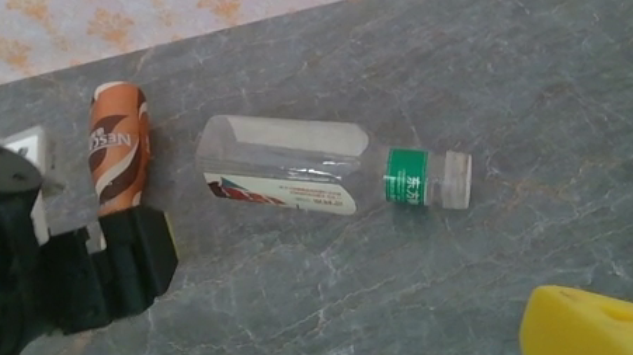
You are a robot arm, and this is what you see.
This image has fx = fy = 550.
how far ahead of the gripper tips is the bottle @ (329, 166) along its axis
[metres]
Roughly 0.271 metres ahead of the tips.

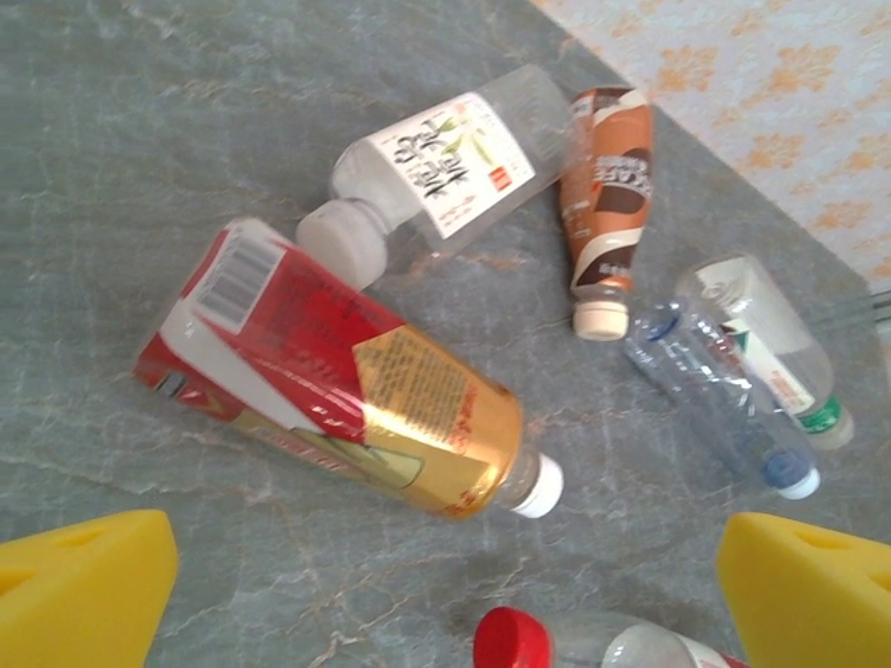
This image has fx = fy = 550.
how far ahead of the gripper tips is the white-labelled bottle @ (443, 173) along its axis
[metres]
Roughly 0.196 metres ahead of the tips.

